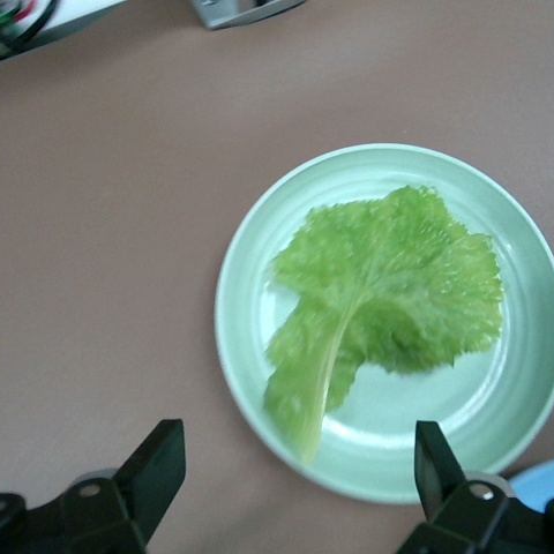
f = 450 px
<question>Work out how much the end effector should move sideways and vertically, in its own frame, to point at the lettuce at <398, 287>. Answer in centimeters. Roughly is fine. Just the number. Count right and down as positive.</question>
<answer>(5, -5)</answer>
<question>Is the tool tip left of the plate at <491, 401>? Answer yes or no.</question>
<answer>Yes.</answer>
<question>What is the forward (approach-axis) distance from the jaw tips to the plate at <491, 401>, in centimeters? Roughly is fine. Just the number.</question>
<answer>9</answer>
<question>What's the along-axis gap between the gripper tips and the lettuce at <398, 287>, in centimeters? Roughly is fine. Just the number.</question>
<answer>9</answer>
